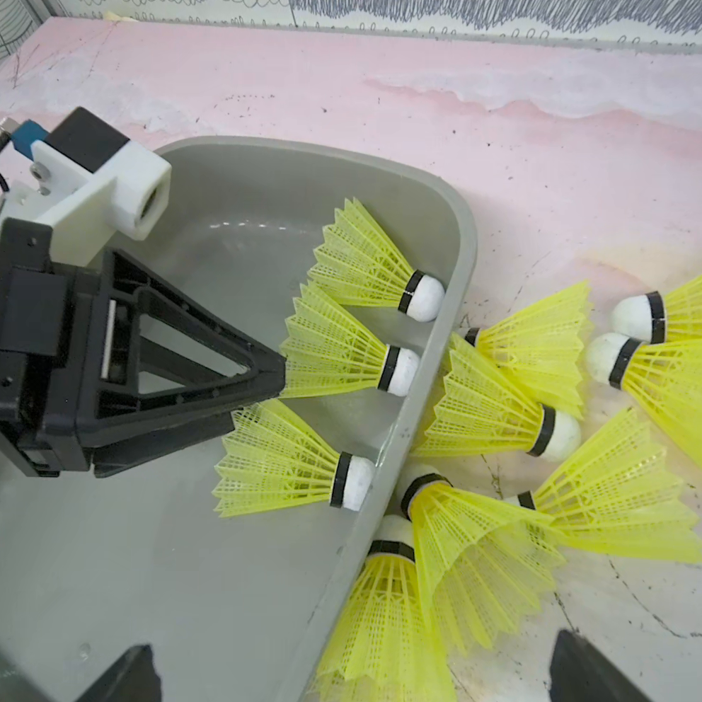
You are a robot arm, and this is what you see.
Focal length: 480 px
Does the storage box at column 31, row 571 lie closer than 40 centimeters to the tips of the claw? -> Yes
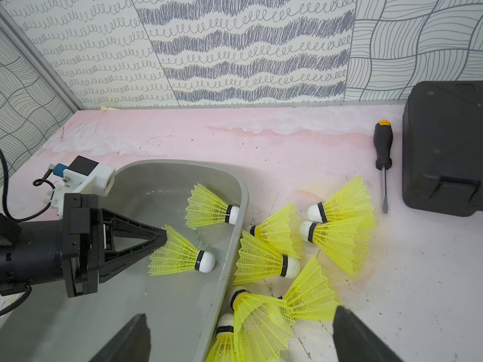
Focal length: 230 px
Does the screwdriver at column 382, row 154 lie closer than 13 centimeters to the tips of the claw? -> No
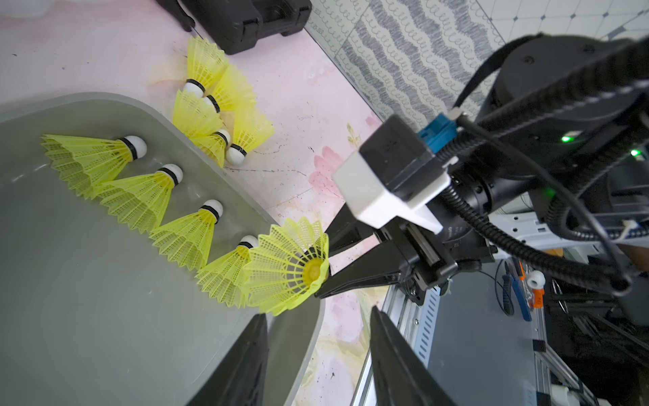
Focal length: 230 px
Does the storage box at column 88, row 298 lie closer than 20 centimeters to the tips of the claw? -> No
